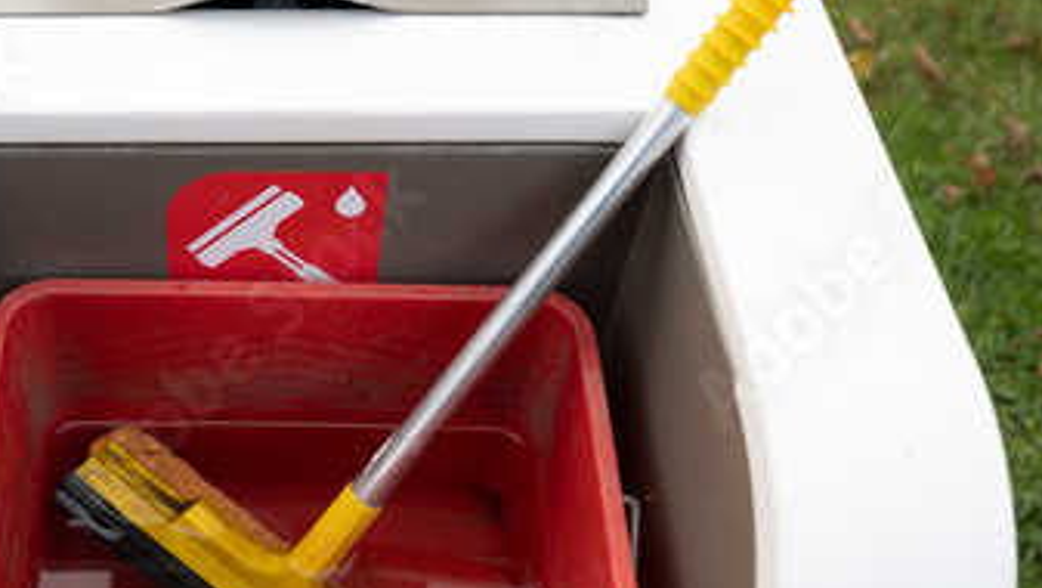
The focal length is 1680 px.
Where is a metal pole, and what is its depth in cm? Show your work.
Pixel: (524, 298)
Endpoints: (360, 499), (678, 106)
Apparent size = √((678 − 360)² + (499 − 106)²) = 506 px
Actual size ≈ 23.7 cm
Distance = focal length × actual size / apparent size = 1680 × 23.7 / 506 = 78.7 cm
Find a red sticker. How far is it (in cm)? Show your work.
Pixel: (279, 227)
Endpoints: (168, 230), (384, 218)
Apparent size = √((384 − 168)² + (230 − 218)²) = 216 px
Actual size ≈ 11.0 cm
Distance = focal length × actual size / apparent size = 1680 × 11.0 / 216 = 85.6 cm
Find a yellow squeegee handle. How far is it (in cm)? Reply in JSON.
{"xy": [613, 187], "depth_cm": 76.8}
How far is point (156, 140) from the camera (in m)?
0.81
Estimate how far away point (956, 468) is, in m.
0.68
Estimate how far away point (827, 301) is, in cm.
71.8
